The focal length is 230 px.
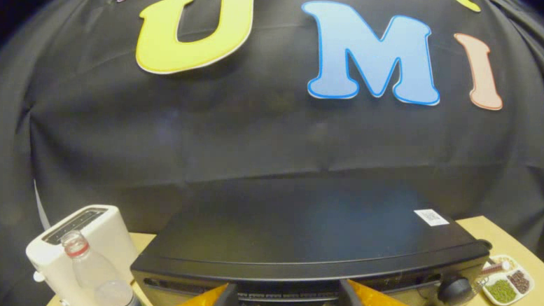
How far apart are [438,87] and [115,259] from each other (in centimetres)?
85.0

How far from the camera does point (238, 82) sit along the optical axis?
1.510 ft

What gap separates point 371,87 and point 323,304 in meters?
0.484

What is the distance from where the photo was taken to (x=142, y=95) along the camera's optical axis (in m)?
0.465

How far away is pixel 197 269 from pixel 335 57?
50.1 cm

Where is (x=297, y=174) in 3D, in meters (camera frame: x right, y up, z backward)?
(0.058, -0.053, -0.496)

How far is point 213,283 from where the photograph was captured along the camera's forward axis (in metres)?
0.138

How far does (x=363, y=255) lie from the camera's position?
0.505ft

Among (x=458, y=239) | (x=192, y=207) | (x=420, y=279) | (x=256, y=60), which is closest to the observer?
(x=420, y=279)

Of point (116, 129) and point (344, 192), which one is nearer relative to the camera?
point (344, 192)

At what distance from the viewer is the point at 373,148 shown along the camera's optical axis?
0.479m

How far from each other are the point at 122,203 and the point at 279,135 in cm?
48.3

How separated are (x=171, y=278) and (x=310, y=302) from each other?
11.3 centimetres

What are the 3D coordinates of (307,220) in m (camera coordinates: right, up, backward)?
(0.039, -0.082, -0.230)

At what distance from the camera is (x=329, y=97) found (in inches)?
18.18

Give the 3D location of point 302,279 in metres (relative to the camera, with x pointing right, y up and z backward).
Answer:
(0.021, -0.100, -0.133)

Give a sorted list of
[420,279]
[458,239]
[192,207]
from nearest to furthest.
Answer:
[420,279] < [458,239] < [192,207]

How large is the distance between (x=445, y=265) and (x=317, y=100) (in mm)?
417

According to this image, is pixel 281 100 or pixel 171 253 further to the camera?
pixel 281 100

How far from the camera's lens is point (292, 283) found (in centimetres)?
13.2

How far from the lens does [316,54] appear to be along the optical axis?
44.8 centimetres

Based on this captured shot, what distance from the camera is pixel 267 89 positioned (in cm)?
46.4

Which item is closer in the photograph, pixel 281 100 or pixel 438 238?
pixel 438 238
